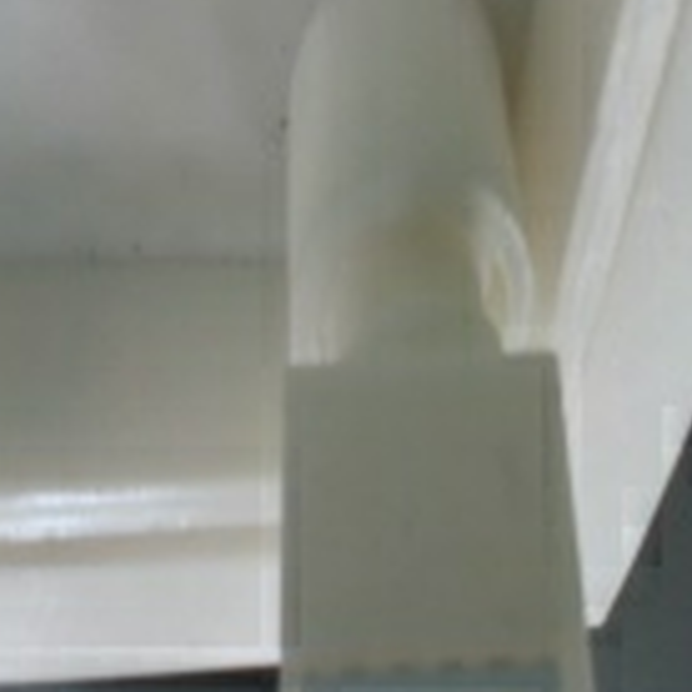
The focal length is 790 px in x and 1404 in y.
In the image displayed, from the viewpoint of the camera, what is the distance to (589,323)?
0.355 feet

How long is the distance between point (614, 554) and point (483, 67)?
5.8 cm

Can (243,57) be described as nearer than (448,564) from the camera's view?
No

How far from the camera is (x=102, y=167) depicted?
4.84 inches

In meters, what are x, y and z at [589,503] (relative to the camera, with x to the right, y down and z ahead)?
(0.040, 0.015, 0.128)

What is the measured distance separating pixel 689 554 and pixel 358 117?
135 millimetres

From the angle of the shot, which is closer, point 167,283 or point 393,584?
point 393,584

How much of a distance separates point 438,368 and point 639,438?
0.166ft

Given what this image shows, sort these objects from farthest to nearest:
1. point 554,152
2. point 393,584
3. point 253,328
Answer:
point 253,328, point 554,152, point 393,584

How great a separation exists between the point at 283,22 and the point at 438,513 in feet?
0.171

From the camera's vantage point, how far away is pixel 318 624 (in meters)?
0.078

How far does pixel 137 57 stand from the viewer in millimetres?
115

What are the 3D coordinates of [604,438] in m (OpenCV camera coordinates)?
(0.040, 0.008, 0.121)

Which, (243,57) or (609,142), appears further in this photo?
(243,57)

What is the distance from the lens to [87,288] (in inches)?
5.07

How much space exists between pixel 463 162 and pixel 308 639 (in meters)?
0.039

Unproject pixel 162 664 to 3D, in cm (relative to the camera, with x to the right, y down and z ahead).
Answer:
(-3.1, 3.0, 13.5)

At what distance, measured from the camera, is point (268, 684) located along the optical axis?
20.7 centimetres

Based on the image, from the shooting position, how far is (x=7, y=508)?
0.115 metres

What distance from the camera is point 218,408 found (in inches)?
4.79

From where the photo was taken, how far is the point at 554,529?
3.15 inches

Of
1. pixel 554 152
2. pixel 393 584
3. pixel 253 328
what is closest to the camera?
pixel 393 584
